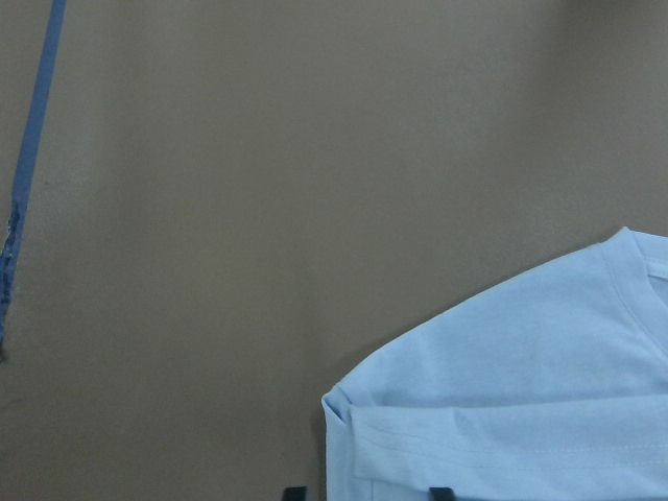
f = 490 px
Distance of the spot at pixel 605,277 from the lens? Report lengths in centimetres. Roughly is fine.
approximately 24 cm

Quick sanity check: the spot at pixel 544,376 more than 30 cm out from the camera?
no

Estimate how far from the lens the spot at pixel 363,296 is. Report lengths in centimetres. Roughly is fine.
approximately 24 cm

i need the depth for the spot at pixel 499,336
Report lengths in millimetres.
approximately 228 mm

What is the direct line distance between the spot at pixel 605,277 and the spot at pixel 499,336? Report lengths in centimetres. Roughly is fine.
approximately 6 cm

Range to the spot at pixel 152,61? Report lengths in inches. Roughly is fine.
approximately 12 in

